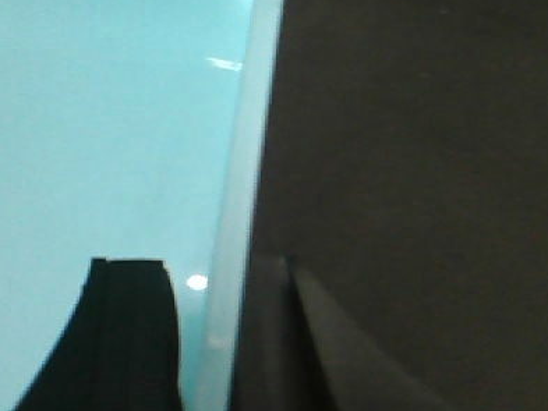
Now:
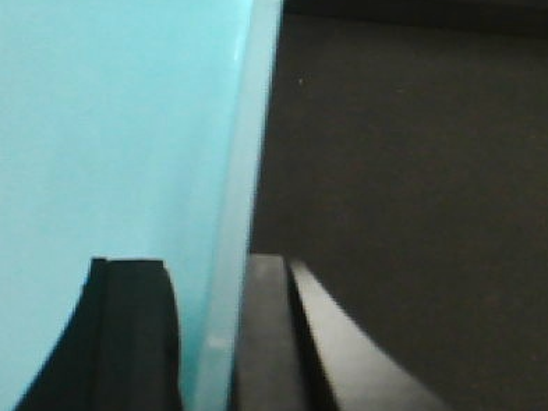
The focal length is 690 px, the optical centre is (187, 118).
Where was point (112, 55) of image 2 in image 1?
[100, 27]
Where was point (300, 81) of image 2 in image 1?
[304, 76]
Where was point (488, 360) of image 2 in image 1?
[494, 361]
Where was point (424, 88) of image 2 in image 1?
[431, 84]
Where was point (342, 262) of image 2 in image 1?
[344, 259]
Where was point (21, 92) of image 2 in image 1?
[3, 65]
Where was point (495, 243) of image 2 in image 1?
[502, 242]
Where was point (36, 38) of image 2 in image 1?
[20, 8]
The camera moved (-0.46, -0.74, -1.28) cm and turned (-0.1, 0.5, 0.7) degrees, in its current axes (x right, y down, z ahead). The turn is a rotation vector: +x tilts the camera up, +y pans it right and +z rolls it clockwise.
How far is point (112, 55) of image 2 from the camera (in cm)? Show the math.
In image 1: (100, 27)
Lens distortion: small
Corrected for the turn = (100, 27) rotated by (0.1, -0.5, -0.7) degrees = (93, 27)
Disparity in y = 27 - 55 = -28 px
Pixels from centre = 27 - 118 = -91 px
Depth = (focal length · move down - pixels from centre · move ahead) / disparity = (690 · (-0.74) - (-91) · (-1.28)) / (-28) = (-510.6 - 116.48) / (-28) = -627.08 / (-28) = 22.4 cm
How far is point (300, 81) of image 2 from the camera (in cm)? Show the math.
In image 1: (304, 76)
Lens distortion: small
Corrected for the turn = (304, 76) rotated by (0.1, -0.5, -0.7) degrees = (297, 73)
Disparity in y = 73 - 81 = -8 px, too small to triangulate
Depth by eye ≈ 77.7 cm
